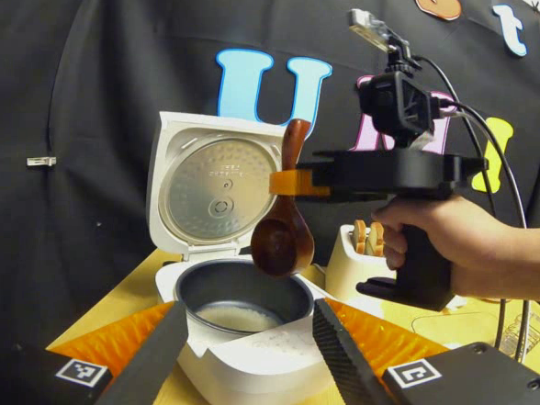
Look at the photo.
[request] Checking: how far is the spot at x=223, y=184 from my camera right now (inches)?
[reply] 17.5 in
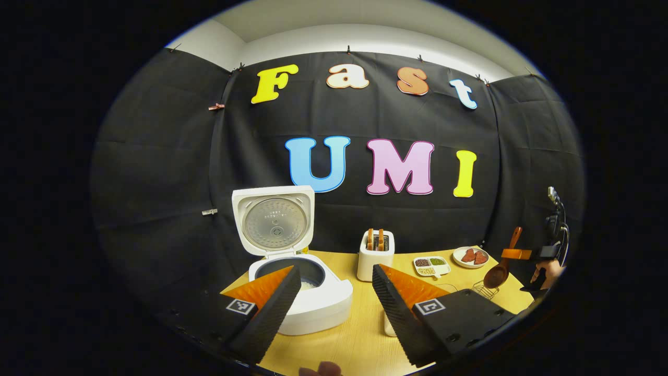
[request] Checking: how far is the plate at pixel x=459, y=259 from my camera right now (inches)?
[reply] 22.8 in
